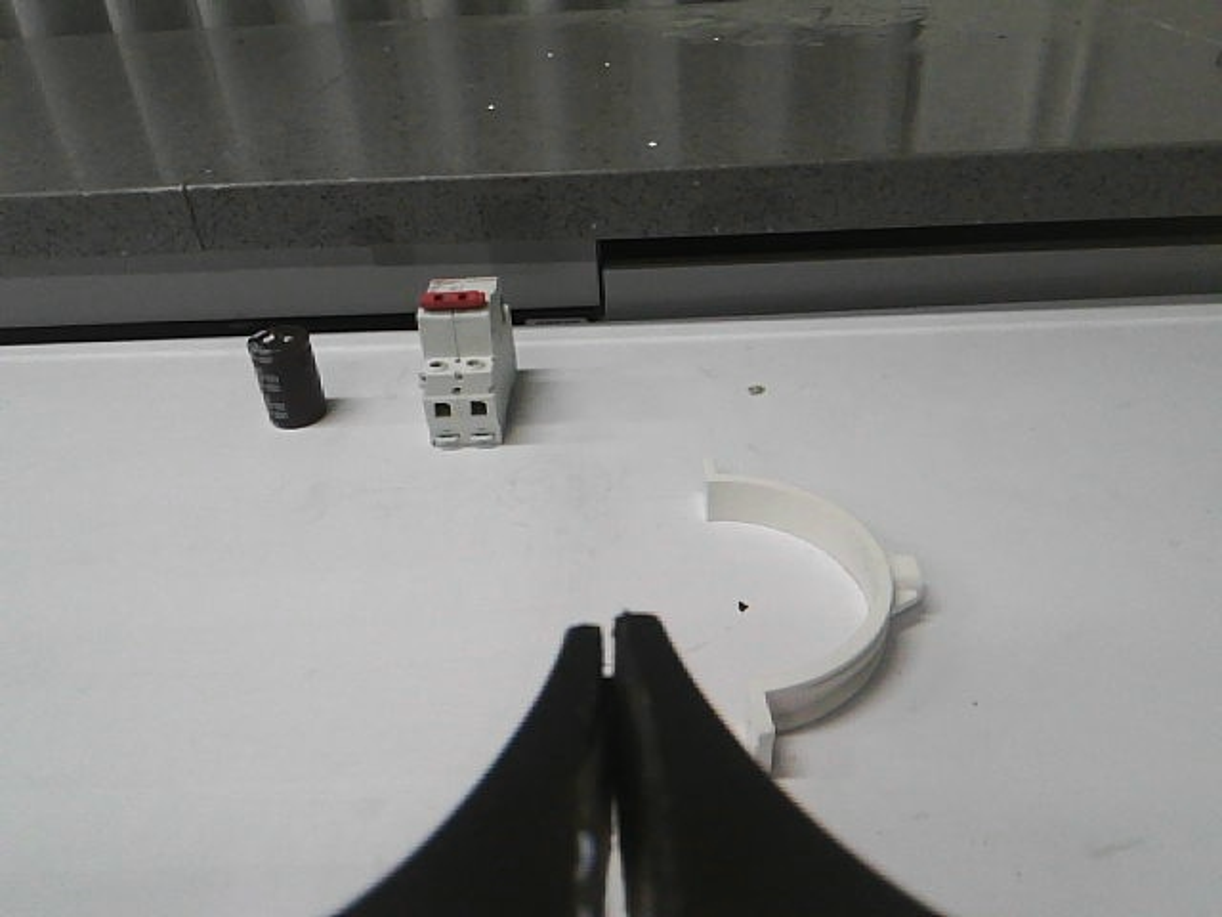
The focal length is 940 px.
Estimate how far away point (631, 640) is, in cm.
10.7
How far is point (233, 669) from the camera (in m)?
0.348
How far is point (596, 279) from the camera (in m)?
0.574
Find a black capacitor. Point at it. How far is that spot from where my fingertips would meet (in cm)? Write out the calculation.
Where the fingertips would meet: pixel (629, 694), depth ≈ 11.7 cm
Black capacitor: pixel (281, 354), depth ≈ 46.8 cm
Forward = object depth - fingertip depth = 46.8 - 11.7 = 35.1 cm
Right of the fingertips ≈ -16.3 cm
Down from the fingertips ≈ -7.3 cm
Total distance = √(forward² + right² + down²) = √(35.1² + (-16.3)² + (-7.3)²) = 39.4 cm
